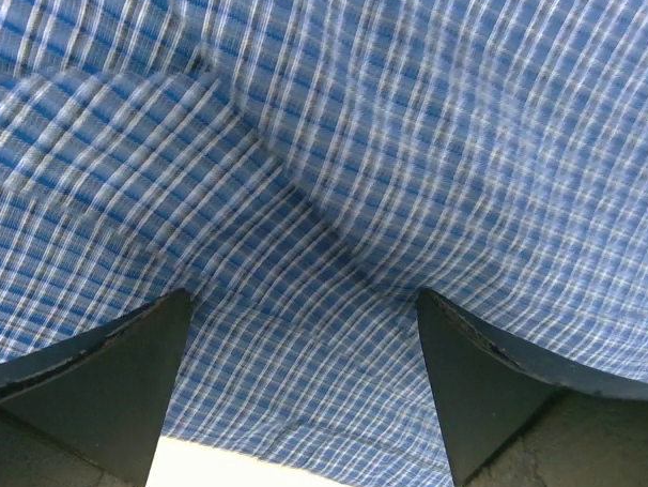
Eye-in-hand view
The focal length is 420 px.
Q: Estimate the camera's range to point <294, 182>. Use cm. Round it.
A: 13 cm
Q: Straight-line distance, point <159, 93> to point <295, 155>? Use cm. Round it.
A: 4 cm
Q: what depth is point <295, 155> at
Use cm. Round it.
A: 13 cm
Q: Can you tell how far point <159, 93> is from the camera? Use cm. Round it.
A: 12 cm
Q: I'm wondering how far point <156, 209> is from point <294, 182>. Use cm. Round it.
A: 4 cm
Q: Is point <221, 110> nearer than 7 cm to the camera or not?
A: no
